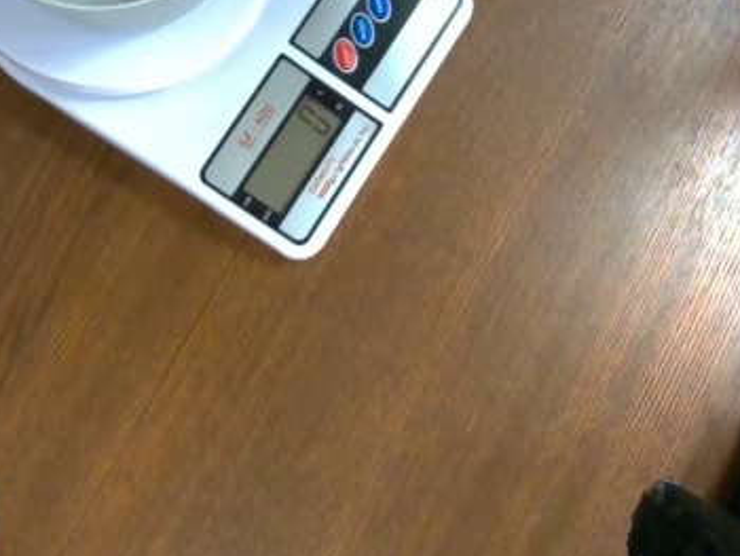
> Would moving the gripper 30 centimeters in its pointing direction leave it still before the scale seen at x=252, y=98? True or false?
false
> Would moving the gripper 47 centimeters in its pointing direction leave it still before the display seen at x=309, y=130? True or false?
false
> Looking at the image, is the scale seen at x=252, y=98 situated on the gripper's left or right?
left
